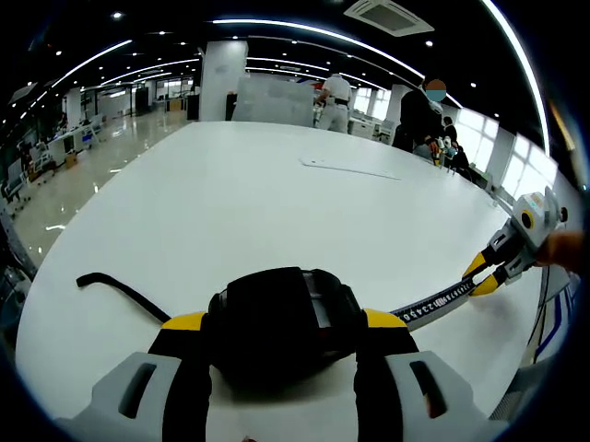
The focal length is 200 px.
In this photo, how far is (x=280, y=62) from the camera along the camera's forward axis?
4.56m

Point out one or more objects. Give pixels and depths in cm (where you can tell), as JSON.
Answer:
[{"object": "black cable", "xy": [141, 300]}, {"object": "tape measure case", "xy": [283, 317], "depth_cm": 7.2}]

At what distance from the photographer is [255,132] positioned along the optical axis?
68.4cm

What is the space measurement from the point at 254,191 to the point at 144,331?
0.830ft

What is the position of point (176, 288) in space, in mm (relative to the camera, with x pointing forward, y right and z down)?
(151, -106, 60)

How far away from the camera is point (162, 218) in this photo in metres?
0.22

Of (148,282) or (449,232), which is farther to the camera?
(449,232)

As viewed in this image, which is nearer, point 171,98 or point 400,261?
point 400,261

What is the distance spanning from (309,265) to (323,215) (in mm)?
104

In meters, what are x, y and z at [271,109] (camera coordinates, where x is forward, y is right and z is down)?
(0.920, -0.106, -0.618)

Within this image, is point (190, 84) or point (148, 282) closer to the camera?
point (148, 282)

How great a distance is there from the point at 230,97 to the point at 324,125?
242.4 cm

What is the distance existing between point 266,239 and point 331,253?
0.08m

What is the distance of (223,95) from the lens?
3246 mm

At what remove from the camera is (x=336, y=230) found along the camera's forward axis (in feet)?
0.85

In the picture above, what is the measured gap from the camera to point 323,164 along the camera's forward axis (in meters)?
0.47

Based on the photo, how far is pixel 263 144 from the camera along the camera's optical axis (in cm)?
55.3

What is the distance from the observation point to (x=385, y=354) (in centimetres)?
6.1
